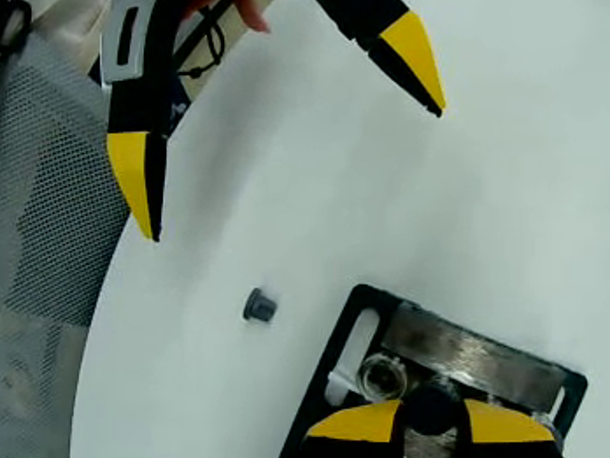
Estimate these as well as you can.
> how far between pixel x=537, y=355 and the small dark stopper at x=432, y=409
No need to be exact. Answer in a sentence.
The 3D distance between pixel x=537, y=355 and the small dark stopper at x=432, y=409 comes to 9cm.
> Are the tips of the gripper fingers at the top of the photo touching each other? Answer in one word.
no
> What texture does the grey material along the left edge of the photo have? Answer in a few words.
a mesh-like texture
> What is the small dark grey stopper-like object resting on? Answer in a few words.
a white surface
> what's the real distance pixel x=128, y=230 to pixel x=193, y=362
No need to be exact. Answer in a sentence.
Measured point to point, pixel x=128, y=230 and pixel x=193, y=362 are 11cm apart.
